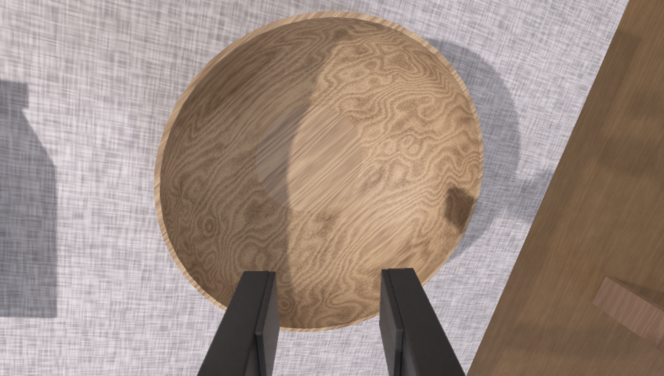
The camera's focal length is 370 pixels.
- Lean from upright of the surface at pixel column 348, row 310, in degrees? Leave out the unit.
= 7
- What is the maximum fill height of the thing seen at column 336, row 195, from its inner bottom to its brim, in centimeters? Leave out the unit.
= 6.4
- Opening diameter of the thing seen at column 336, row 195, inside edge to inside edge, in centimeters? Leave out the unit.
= 17.0
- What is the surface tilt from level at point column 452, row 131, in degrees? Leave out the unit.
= 70
